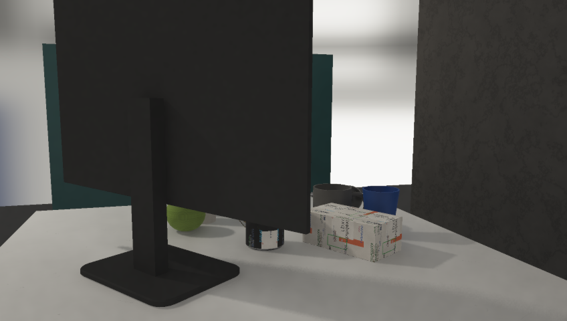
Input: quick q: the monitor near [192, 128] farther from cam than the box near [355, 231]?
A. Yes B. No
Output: B
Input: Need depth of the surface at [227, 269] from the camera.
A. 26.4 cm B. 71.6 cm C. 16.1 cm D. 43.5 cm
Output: B
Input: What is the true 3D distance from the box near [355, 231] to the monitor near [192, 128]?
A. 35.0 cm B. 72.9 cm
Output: A
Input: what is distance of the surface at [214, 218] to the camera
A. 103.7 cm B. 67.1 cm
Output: A
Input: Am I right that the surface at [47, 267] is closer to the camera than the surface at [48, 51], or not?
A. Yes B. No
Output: A
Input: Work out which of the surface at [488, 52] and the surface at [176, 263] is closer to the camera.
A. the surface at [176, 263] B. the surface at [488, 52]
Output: A
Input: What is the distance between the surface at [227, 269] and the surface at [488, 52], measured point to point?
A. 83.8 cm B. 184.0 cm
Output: A
